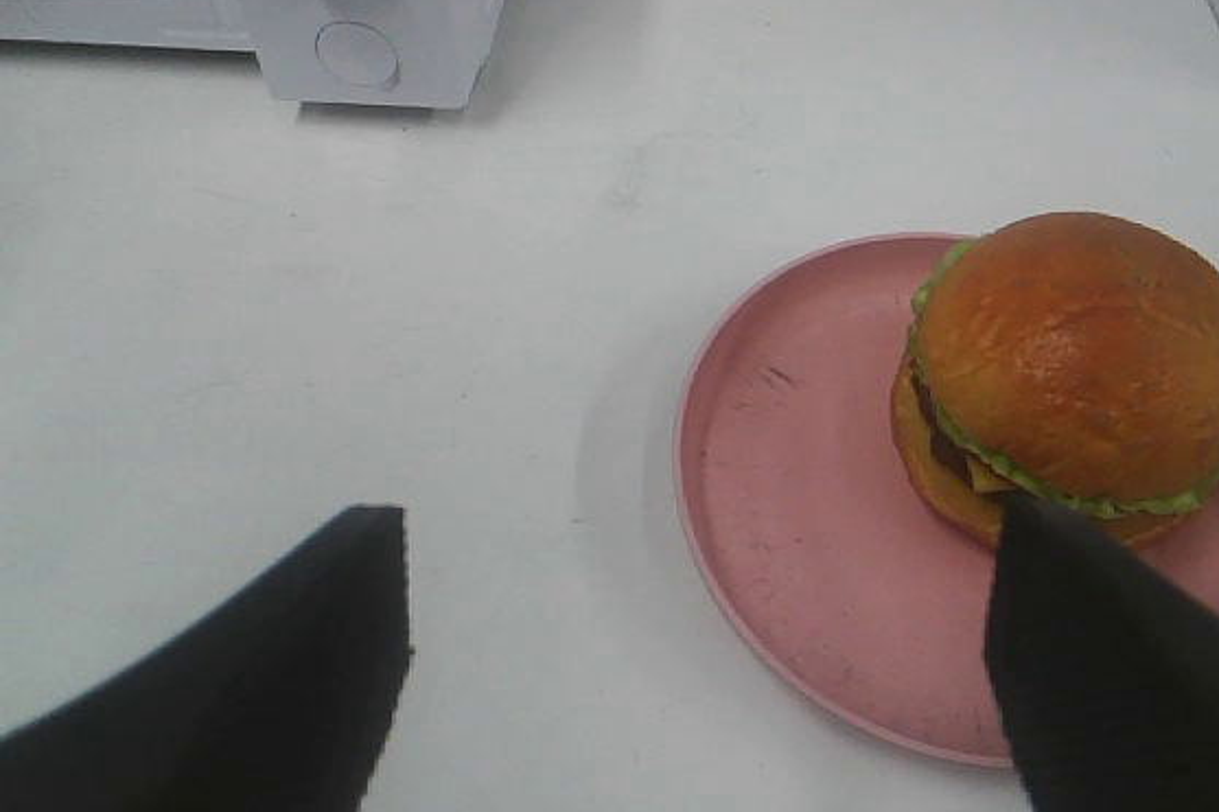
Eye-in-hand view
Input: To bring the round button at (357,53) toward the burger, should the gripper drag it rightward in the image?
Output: yes
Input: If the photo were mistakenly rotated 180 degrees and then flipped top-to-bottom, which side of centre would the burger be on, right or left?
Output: left
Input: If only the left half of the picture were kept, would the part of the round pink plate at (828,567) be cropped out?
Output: yes
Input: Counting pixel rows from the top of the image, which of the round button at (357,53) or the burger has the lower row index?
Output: the round button
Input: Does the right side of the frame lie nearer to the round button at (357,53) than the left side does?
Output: no
